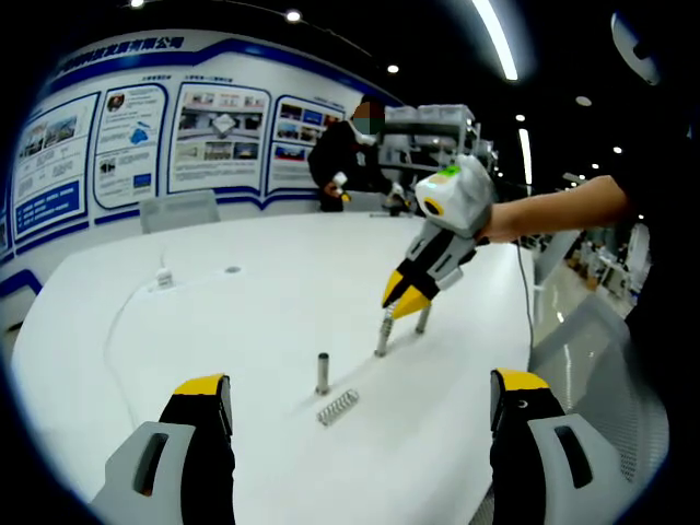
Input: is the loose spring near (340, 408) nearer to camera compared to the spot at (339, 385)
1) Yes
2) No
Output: 1
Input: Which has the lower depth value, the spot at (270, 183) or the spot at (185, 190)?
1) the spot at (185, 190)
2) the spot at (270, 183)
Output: 1
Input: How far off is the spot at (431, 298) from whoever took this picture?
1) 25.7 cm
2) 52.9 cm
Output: 1
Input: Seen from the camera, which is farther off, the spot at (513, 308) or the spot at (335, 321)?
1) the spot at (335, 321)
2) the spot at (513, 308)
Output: 2
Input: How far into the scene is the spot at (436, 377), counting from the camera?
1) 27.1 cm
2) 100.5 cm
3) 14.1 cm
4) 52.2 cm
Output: 1
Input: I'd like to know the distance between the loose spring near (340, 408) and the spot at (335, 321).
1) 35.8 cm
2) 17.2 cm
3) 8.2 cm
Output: 2
